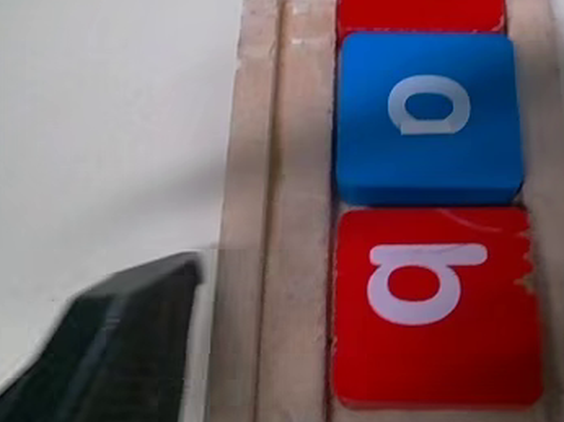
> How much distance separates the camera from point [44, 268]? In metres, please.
0.120 m.
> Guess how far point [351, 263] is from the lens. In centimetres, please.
9.9 cm.
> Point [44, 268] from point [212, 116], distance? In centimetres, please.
4.1 cm.
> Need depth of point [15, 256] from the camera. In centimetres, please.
12.2 cm.
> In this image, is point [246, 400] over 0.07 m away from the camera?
Yes.
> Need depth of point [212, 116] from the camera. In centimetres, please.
12.6 cm.
